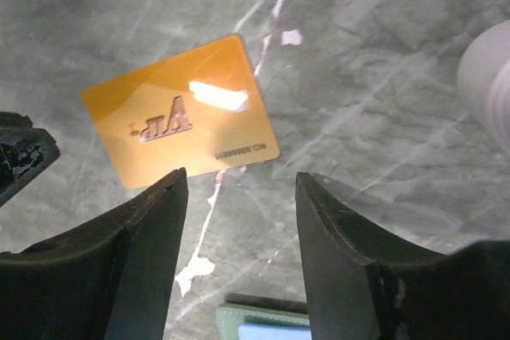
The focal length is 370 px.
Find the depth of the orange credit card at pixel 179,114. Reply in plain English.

The distance from the camera to the orange credit card at pixel 179,114 is 16.6 cm.

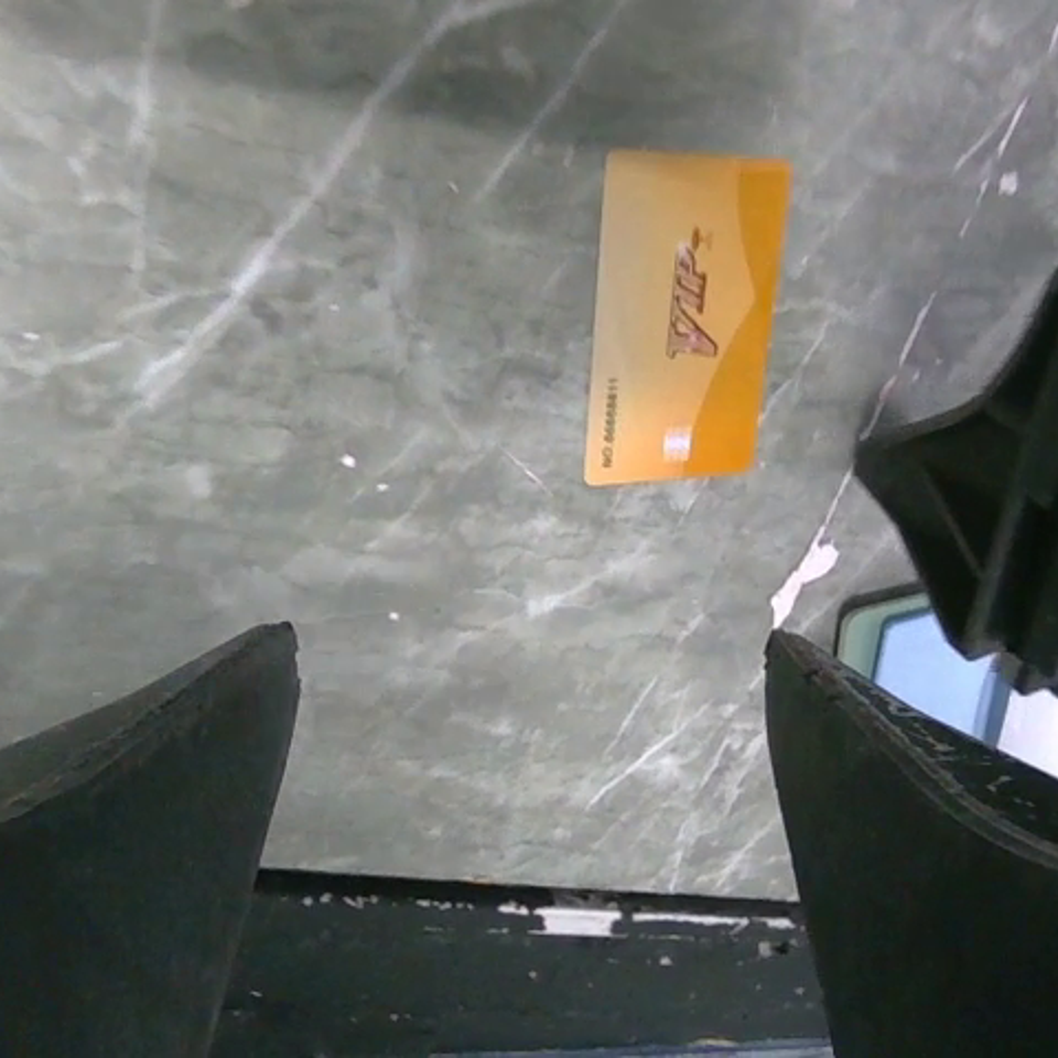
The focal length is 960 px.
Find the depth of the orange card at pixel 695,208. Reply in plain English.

The distance from the camera to the orange card at pixel 695,208 is 24.2 cm.

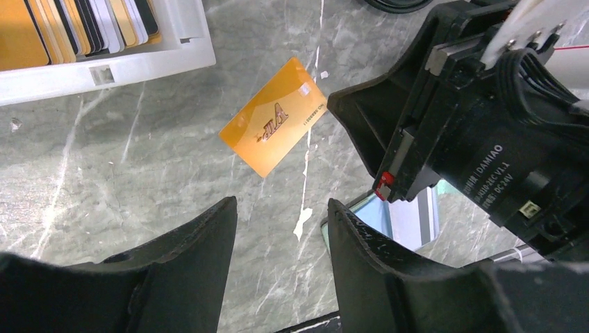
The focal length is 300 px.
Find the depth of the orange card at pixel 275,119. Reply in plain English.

The distance from the camera to the orange card at pixel 275,119 is 23.8 cm.

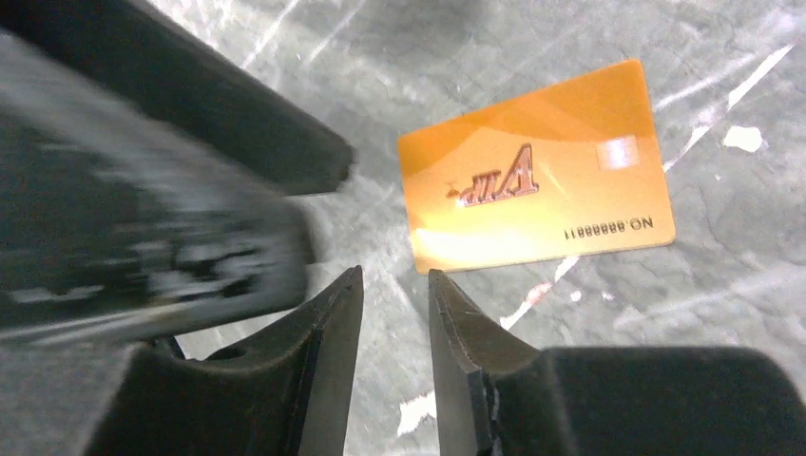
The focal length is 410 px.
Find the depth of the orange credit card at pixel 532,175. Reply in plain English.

The distance from the camera to the orange credit card at pixel 532,175 is 13.4 cm.

